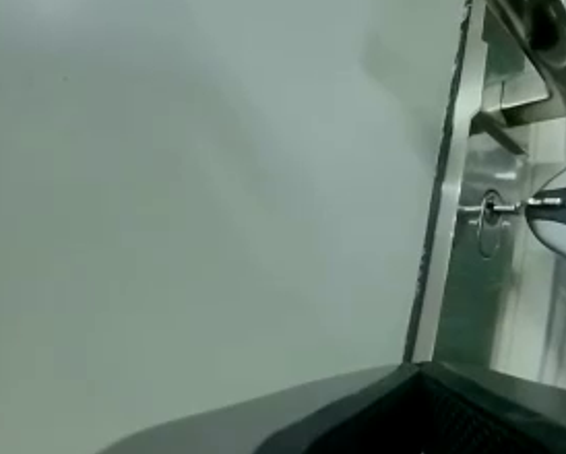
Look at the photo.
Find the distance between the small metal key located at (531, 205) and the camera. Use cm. Approximately 10.9 centimetres.
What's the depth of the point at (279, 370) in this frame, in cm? About 11.4 centimetres from the camera.
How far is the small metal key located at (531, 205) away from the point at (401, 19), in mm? Somewhere around 115 millimetres.
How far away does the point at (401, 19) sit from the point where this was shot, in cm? Roughly 13.0 centimetres from the viewpoint.
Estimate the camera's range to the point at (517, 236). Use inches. About 6.0 inches.
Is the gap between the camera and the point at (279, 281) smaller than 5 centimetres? no
